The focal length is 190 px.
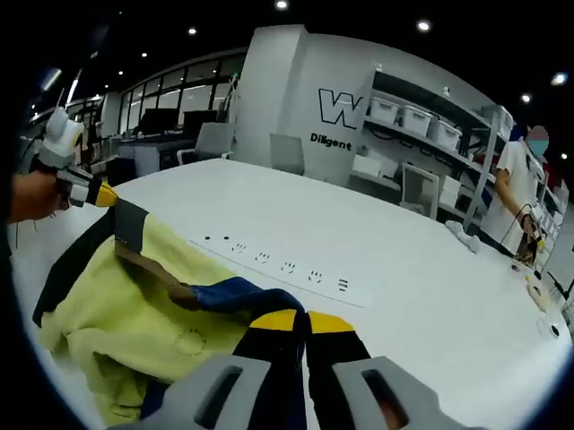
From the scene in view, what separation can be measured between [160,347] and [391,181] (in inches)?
77.21

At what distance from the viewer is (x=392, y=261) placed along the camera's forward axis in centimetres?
34.2

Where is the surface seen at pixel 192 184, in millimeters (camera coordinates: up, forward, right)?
(117, 492, -313)

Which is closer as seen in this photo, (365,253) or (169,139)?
(365,253)

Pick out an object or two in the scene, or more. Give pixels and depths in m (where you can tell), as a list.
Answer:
- garment [152, 305]: 0.139 m
- clear flat strip [287, 269]

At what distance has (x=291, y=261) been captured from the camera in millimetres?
287

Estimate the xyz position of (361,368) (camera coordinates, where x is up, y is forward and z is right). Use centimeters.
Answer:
(-5.1, 4.9, 2.2)

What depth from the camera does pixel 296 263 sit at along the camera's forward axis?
0.28m

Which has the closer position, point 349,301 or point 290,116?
point 349,301

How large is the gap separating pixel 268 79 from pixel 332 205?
220.0 centimetres

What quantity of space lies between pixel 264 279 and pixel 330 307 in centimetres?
9.4

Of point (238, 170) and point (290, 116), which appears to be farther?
point (290, 116)

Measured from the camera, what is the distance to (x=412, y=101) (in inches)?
65.67

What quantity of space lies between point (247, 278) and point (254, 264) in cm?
3.0

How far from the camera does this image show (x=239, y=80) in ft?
6.01

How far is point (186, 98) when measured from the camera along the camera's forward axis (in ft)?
9.23

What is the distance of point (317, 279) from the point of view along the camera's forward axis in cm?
26.2

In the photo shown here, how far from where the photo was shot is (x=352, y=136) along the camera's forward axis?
2.10 meters
